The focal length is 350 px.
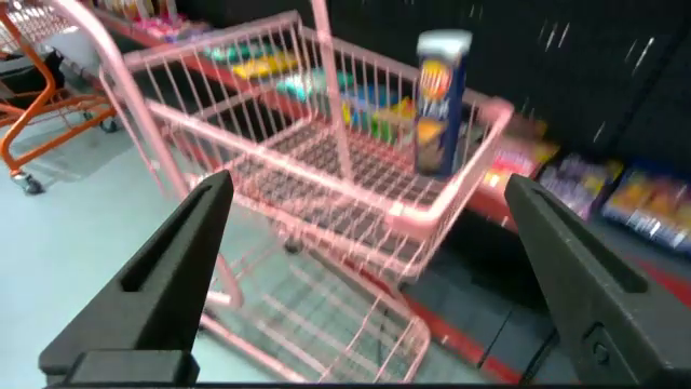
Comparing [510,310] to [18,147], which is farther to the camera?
[18,147]

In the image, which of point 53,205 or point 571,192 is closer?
point 571,192

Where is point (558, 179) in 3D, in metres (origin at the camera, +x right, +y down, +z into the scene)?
(0.422, -0.046, 0.694)

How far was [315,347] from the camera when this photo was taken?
961 mm

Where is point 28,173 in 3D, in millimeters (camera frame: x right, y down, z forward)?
(-1448, -134, 1559)

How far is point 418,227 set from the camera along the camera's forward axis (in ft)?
1.06

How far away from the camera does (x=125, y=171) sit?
5.252 feet

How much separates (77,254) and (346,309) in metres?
1.03

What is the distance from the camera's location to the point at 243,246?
46.73 inches

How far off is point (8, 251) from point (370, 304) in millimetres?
1368

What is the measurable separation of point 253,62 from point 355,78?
36.1cm

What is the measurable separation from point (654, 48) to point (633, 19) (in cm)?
6.8

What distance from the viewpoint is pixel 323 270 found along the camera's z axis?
1.12 metres

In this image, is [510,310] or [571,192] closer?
[571,192]

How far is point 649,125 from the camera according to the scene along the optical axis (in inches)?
28.64

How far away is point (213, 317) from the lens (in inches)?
40.67

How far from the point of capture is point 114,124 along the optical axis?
6.206 feet
